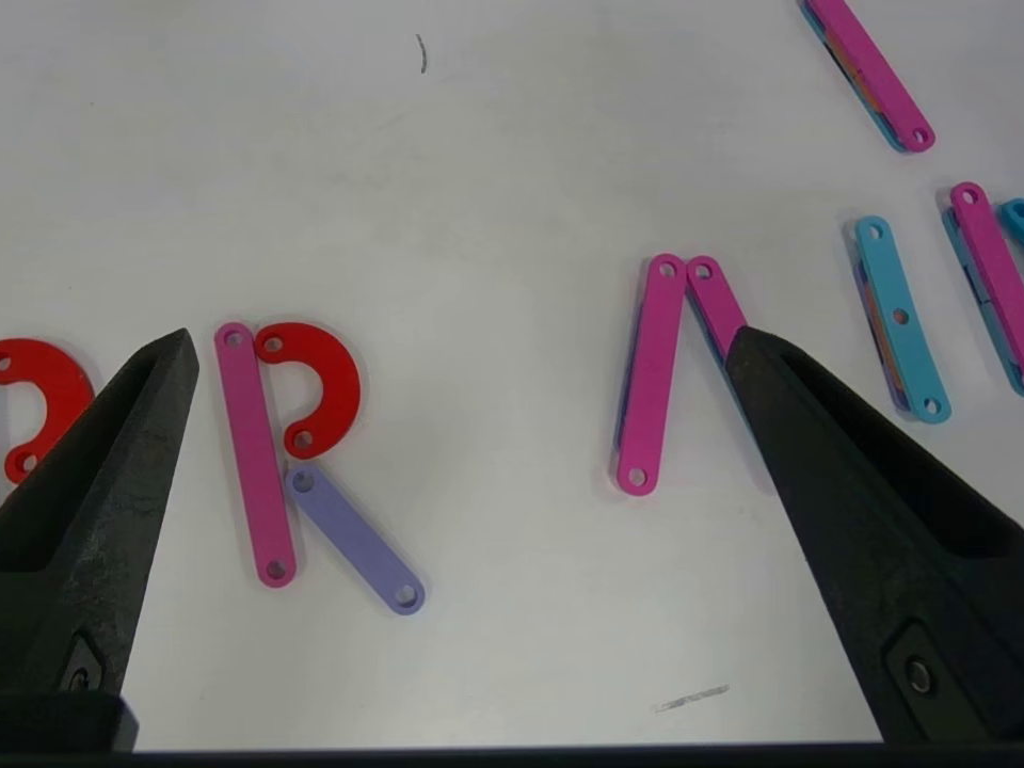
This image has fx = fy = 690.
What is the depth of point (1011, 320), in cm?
38.2
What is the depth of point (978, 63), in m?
0.450
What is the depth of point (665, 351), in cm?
35.6
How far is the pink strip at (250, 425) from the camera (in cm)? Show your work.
Real size ≈ 13.0 cm
Endpoints: (232, 324), (279, 586)
Size in the image = √((279 − 232)² + (586 − 324)²) = 266 px
Depth = focal length × real size / size in the image = 690 × 13.0 / 266 = 33.7 cm
